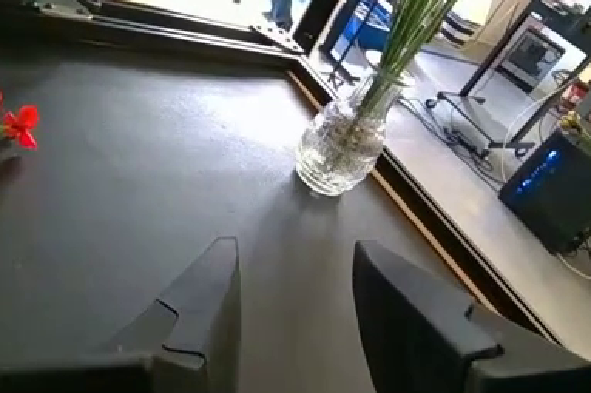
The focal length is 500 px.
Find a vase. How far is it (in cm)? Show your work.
Location: (340, 150)
Edges: (316, 190), (380, 73)
Apparent span = √((380 − 316)² + (190 − 73)²) = 133 px
Physical span ≈ 12.2 cm
Distance from the camera = focal length × physical span / apparent span = 500 × 12.2 / 133 = 45.9 cm
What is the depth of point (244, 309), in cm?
33.7
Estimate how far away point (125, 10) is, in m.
0.571
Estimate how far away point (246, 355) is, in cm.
31.0
